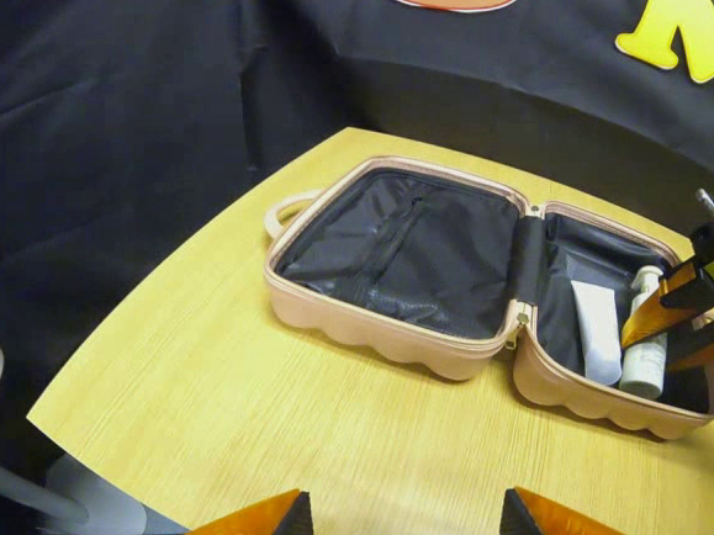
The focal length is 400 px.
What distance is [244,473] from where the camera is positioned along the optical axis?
0.727 ft

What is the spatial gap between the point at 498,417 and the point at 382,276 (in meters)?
0.161

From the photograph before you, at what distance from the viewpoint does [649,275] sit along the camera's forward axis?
1.192 feet

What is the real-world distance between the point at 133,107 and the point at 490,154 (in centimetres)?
64.6

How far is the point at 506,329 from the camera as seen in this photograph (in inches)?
10.65

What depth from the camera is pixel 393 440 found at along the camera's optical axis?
0.251 meters

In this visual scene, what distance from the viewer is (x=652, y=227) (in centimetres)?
58.6

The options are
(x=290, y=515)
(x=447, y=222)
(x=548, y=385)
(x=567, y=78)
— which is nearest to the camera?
(x=290, y=515)

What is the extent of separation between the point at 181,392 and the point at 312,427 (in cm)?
10.8

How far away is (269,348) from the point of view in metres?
0.309

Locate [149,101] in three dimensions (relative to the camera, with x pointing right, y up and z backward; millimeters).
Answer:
(-372, 347, -562)

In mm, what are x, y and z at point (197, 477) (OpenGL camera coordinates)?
(-116, -153, -215)

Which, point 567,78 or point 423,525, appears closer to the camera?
point 423,525

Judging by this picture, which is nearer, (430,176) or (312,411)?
(312,411)

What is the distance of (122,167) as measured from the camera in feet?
1.945

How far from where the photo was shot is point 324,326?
0.992ft

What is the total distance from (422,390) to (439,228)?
0.621 feet
